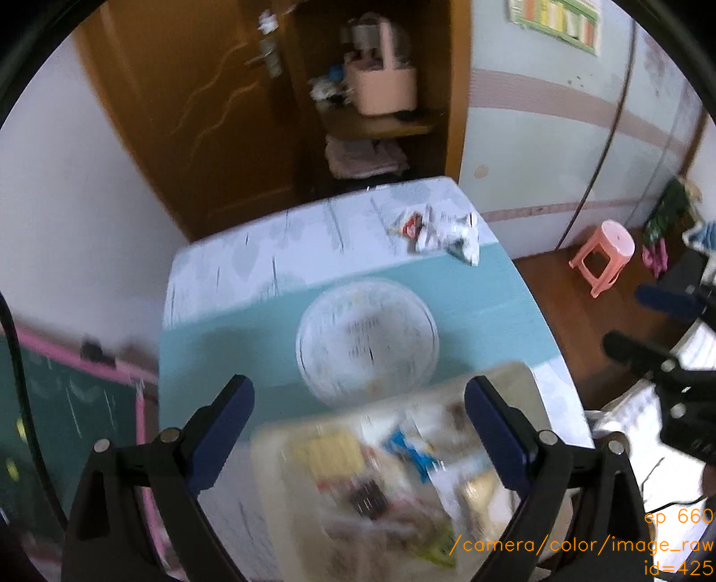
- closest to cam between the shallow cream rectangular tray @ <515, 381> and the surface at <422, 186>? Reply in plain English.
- Checking the shallow cream rectangular tray @ <515, 381> against the surface at <422, 186>, the one with less depth is the shallow cream rectangular tray @ <515, 381>.
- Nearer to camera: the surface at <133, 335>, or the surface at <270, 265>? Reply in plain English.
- Of the surface at <133, 335> and the surface at <270, 265>, the one in front from the camera's view is the surface at <270, 265>.
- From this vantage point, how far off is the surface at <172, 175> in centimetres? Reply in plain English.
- Seen from the camera, the surface at <172, 175> lies at a depth of 105.6 cm.
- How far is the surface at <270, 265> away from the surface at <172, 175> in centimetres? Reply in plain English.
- The surface at <172, 175> lies at a distance from the surface at <270, 265> of about 112.1 cm.
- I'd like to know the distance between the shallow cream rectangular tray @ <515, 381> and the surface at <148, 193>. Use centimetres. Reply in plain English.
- The estimated distance from the surface at <148, 193> to the shallow cream rectangular tray @ <515, 381> is 158.7 cm.
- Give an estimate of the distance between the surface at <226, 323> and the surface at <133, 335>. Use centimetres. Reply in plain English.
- distance from the surface at <226, 323> to the surface at <133, 335> is roughly 81.1 cm
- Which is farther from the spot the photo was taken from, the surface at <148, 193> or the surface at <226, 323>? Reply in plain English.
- Between the surface at <148, 193> and the surface at <226, 323>, the greater distance from the camera belongs to the surface at <148, 193>.
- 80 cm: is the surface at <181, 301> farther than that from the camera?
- no
